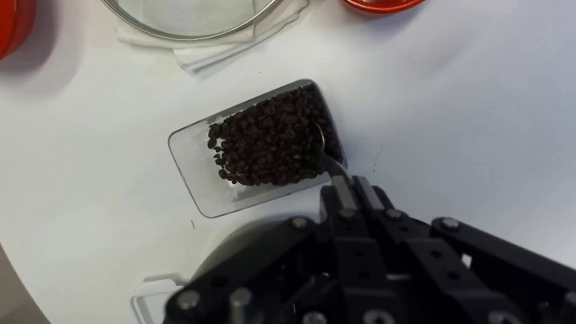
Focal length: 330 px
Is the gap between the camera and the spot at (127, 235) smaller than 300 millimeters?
No.
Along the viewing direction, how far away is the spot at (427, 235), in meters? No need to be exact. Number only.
0.12
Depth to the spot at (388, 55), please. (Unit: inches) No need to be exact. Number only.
12
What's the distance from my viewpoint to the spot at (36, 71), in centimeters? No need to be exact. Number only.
39
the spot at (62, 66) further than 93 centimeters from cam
No.
